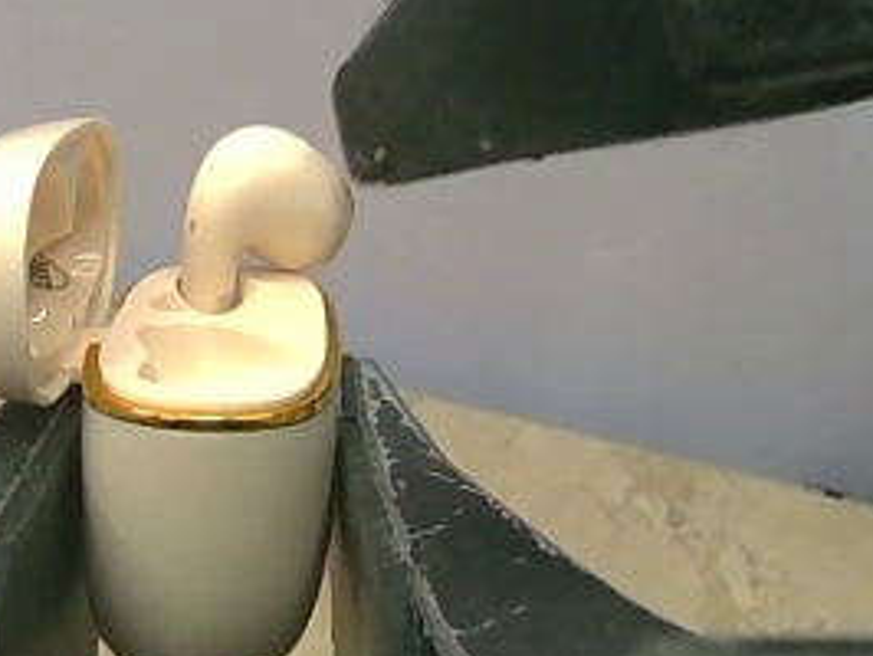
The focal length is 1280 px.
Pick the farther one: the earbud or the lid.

I think the earbud.

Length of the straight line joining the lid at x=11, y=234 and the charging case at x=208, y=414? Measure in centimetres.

Around 2.1 cm.

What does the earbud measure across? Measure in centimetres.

The earbud: about 1.8 cm.

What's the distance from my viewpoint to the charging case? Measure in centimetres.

That's 10.2 cm.

